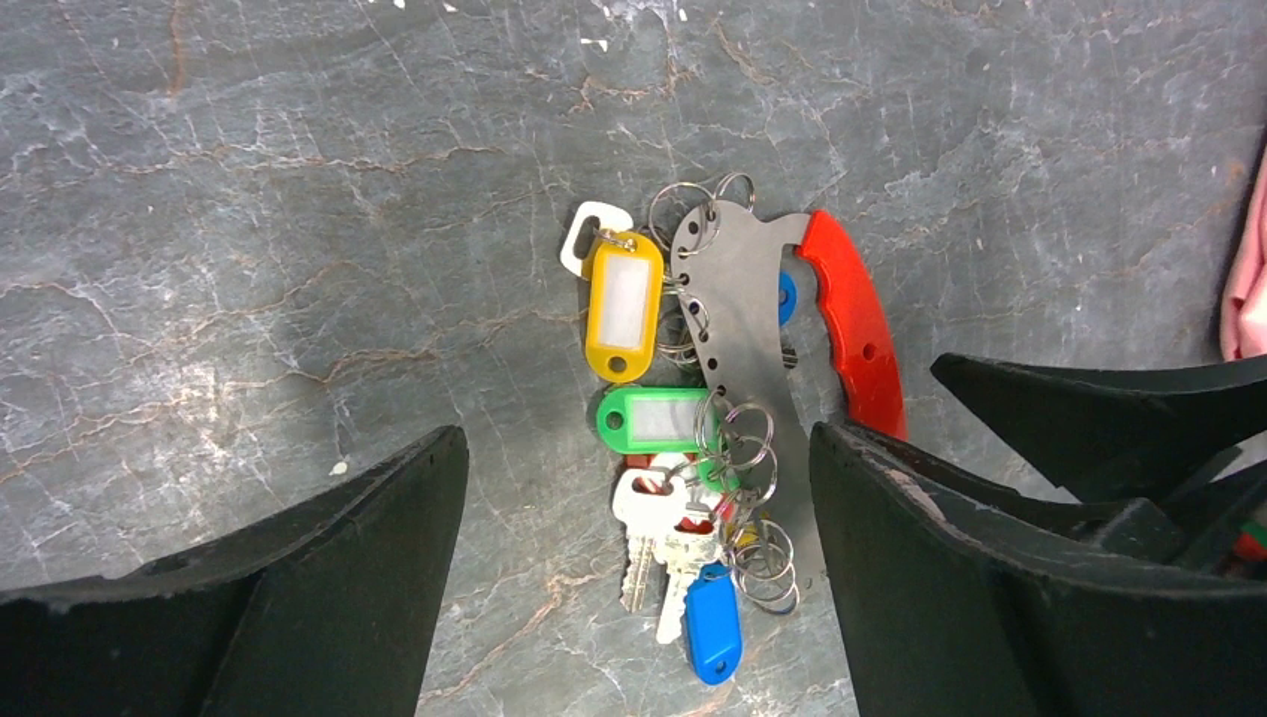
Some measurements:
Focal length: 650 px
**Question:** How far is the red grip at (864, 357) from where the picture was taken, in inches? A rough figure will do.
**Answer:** 10 inches

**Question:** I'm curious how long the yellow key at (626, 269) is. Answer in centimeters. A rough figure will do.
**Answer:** 5 centimeters

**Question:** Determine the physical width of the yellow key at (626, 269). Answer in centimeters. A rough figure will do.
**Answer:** 2 centimeters

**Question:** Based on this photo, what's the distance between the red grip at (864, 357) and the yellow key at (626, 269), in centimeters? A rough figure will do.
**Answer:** 11 centimeters

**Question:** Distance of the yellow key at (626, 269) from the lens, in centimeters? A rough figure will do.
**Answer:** 20 centimeters

